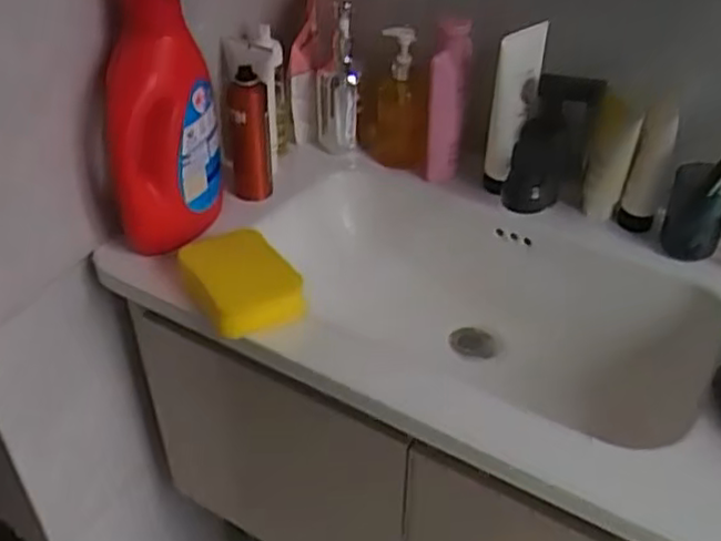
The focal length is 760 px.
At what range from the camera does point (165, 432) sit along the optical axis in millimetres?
997

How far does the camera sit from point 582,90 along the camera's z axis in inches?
33.24

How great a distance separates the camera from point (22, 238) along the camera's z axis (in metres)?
0.76

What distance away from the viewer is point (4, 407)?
34.09 inches

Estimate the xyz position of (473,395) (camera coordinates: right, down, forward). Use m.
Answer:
(0.108, 0.120, 0.732)

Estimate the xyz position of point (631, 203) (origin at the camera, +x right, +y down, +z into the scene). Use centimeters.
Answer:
(32.1, -7.9, 90.1)

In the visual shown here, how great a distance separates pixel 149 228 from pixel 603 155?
20.74 inches

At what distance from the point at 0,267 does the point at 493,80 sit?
1.903 feet

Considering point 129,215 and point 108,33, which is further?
point 129,215

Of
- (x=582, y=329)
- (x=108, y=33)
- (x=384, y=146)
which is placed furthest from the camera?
(x=384, y=146)

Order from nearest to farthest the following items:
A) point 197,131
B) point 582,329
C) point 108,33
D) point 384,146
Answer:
point 108,33, point 197,131, point 582,329, point 384,146

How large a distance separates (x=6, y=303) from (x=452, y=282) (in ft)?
1.67

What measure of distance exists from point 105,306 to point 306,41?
17.26 inches

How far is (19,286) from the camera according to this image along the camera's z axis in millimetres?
790

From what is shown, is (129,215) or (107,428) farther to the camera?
(107,428)

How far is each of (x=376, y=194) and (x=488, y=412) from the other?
355 mm

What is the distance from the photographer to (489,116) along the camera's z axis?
0.95m

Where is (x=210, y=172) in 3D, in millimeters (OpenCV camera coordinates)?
(-168, -110, 854)

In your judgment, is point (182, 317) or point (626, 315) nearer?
point (182, 317)

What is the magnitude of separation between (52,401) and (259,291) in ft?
1.09

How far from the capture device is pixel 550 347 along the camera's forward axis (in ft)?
3.00

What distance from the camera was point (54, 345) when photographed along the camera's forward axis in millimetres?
875

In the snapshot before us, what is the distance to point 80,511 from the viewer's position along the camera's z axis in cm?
99.8
